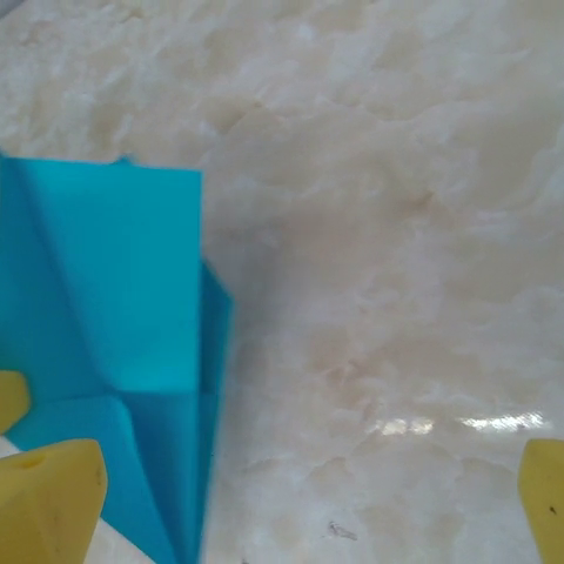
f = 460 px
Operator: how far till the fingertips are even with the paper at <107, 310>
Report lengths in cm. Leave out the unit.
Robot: 9.0
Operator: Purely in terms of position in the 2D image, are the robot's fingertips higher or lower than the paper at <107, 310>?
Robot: lower
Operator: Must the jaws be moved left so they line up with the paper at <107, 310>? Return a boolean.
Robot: true
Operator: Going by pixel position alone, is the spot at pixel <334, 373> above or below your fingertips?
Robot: above
